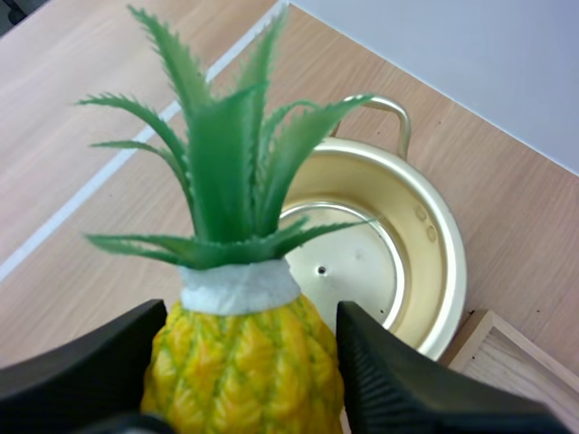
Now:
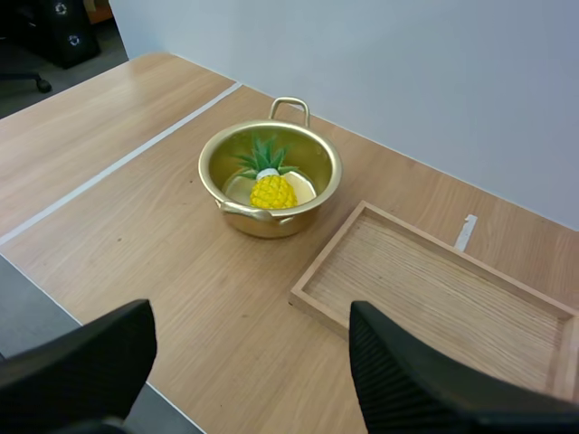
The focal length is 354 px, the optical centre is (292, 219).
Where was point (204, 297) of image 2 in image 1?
out of view
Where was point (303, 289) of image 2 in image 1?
out of view
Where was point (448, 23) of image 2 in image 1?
out of view
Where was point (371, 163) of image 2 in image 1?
[510, 193]
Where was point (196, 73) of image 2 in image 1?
out of view
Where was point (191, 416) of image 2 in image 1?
out of view
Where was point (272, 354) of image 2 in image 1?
out of view
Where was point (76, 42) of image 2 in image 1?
out of view
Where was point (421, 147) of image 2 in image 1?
out of view
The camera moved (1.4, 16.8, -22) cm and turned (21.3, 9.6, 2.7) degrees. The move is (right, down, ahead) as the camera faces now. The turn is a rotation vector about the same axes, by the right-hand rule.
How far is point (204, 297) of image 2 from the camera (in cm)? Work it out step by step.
Same point in image 1: out of view, so can't triangulate
Depth by eye ≈ 37.3 cm
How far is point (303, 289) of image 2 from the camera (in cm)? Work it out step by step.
Same point in image 1: out of view, so can't triangulate
Depth by eye ≈ 36.8 cm
